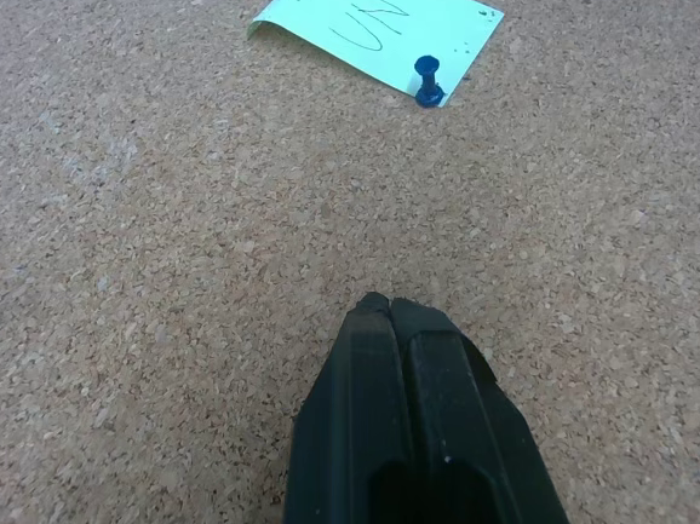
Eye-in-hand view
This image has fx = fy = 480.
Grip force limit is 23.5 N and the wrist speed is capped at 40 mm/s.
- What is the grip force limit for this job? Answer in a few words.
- 23.5 N
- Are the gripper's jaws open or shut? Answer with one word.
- Shut
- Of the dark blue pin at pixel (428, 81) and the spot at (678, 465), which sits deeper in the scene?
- It's the dark blue pin at pixel (428, 81).
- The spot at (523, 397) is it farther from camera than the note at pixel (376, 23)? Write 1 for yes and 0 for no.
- 0
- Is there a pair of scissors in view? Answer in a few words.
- No, there are no scissors.
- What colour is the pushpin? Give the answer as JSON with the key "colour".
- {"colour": "blue"}
